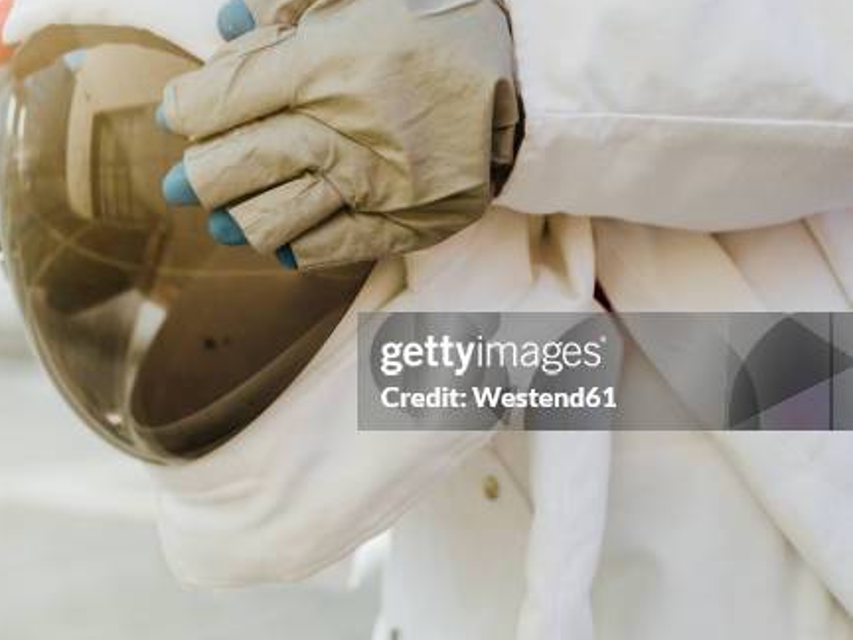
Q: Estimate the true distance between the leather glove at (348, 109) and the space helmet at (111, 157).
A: 14.9 cm.
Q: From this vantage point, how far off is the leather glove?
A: 92.3 cm.
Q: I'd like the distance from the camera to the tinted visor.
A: 104.2 cm.
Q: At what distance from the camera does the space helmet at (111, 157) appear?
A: 101.5 cm.
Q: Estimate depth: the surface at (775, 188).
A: 97.3 cm.
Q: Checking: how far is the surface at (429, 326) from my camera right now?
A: 99.8 cm.
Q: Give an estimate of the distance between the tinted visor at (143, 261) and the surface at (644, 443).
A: 27.7 cm.
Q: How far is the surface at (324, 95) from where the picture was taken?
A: 92.2 cm.
